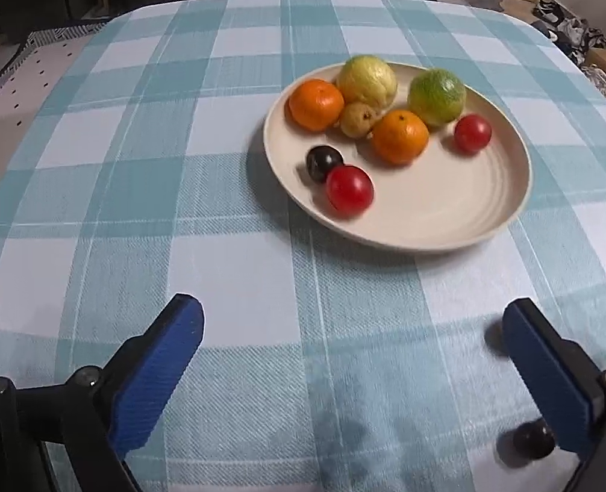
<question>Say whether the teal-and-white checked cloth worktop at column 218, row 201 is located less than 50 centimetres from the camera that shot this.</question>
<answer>yes</answer>
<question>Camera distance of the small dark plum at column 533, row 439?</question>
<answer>15.4 centimetres</answer>
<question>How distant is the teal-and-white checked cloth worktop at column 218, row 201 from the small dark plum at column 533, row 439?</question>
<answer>25.9 centimetres</answer>
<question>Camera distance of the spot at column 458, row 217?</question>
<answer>25.5 centimetres</answer>
